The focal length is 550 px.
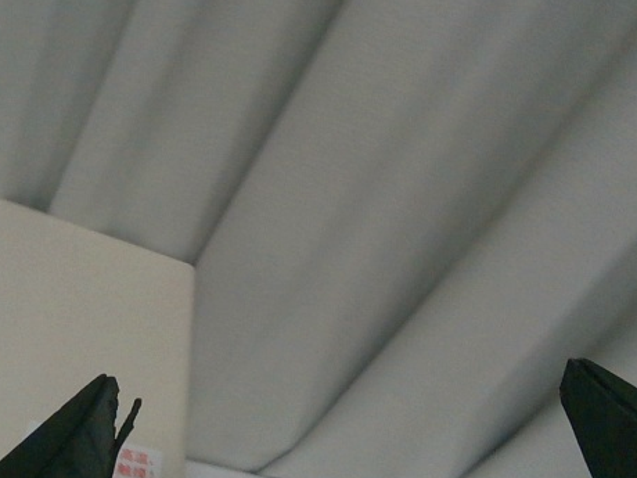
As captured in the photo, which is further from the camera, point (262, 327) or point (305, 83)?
point (262, 327)

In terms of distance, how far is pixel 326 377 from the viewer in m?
0.442

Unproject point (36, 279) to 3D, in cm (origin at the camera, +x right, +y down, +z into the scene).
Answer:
(-15.2, 2.2, 28.5)

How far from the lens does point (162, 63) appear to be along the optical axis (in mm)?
294

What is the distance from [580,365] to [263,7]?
0.253 meters

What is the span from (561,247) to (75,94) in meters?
0.311

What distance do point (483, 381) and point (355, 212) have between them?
17.0cm

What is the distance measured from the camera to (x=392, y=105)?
1.055 ft

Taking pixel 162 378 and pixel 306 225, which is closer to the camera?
pixel 162 378

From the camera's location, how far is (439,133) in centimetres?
34.1

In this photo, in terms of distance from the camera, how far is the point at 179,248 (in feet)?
1.212

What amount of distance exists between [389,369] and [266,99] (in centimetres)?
21.7

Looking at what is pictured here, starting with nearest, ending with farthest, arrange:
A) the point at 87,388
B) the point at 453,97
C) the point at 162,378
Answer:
1. the point at 87,388
2. the point at 162,378
3. the point at 453,97

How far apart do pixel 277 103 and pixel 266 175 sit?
4.3cm

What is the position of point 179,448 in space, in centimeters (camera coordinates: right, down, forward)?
(-6.2, 9.3, 23.8)

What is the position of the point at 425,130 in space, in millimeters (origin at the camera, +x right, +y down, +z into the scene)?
(63, -64, 338)

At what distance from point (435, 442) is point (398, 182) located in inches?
9.84

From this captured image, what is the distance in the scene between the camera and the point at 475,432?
488 mm

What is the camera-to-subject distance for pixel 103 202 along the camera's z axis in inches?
13.35

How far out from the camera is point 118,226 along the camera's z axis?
1.154 ft

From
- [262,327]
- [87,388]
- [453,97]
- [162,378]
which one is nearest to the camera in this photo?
[87,388]

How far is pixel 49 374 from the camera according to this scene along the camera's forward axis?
0.774ft

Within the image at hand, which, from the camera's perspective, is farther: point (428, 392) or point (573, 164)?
point (428, 392)
